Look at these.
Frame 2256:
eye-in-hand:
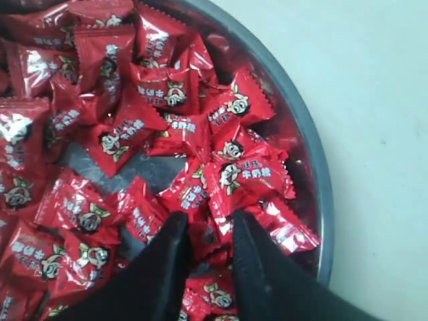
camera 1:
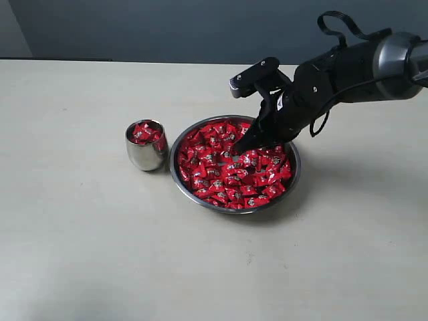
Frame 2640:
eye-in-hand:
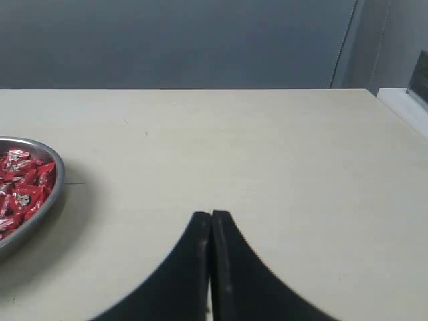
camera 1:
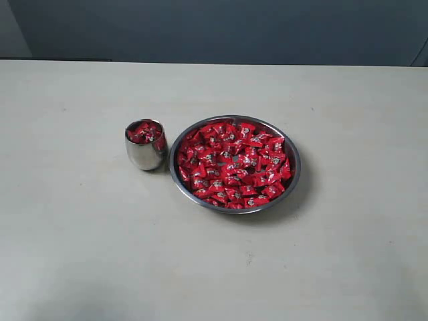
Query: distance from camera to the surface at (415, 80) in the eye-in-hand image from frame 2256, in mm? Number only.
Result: 219
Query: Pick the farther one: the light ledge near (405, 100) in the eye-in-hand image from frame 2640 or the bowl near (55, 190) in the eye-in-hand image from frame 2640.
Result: light ledge
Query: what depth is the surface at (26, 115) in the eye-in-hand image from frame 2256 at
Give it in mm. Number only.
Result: 153
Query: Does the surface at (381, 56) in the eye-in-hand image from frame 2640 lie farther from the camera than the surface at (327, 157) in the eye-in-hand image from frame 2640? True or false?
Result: True
